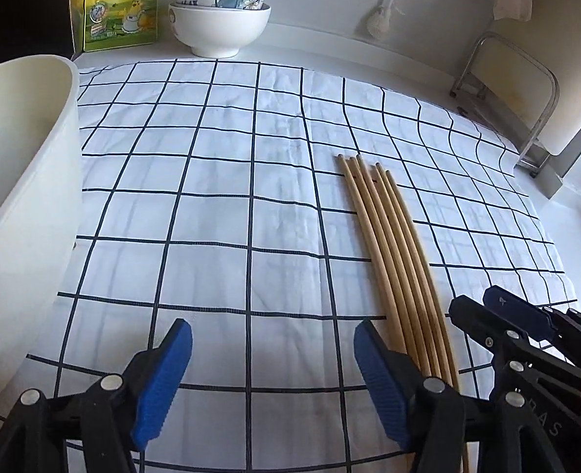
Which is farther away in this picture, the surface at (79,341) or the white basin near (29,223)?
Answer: surface at (79,341)
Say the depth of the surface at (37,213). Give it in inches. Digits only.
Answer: 3.2
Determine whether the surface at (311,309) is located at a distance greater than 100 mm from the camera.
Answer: yes
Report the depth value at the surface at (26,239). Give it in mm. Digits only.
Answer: 77
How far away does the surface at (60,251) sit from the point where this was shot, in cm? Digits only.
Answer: 11.3
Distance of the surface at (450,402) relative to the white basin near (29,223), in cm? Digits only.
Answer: 14.7
